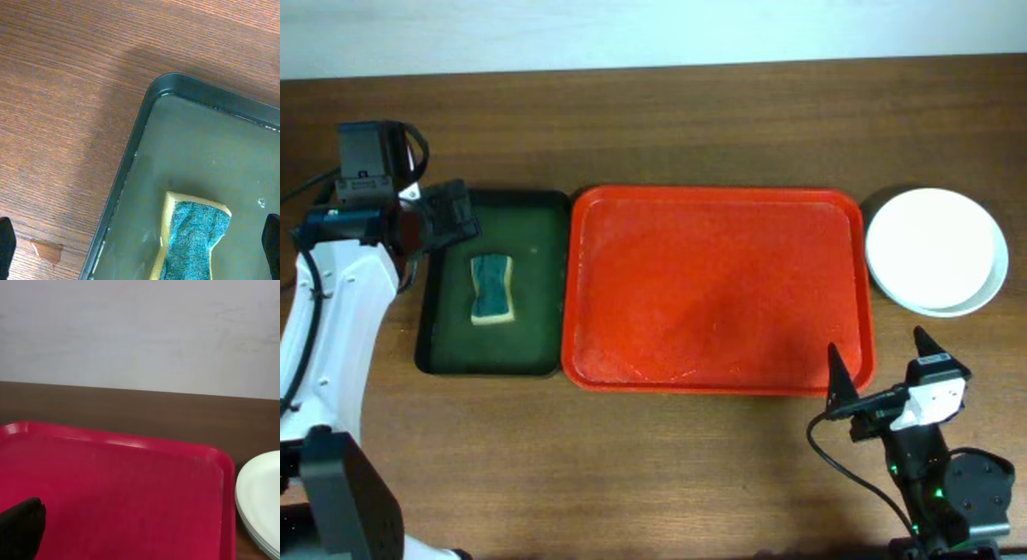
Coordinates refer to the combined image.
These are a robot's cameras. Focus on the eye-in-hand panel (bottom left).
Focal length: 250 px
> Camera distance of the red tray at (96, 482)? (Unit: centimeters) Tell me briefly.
34.8 cm or so.
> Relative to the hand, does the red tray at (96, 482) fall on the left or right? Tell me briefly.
Confirmed: left.
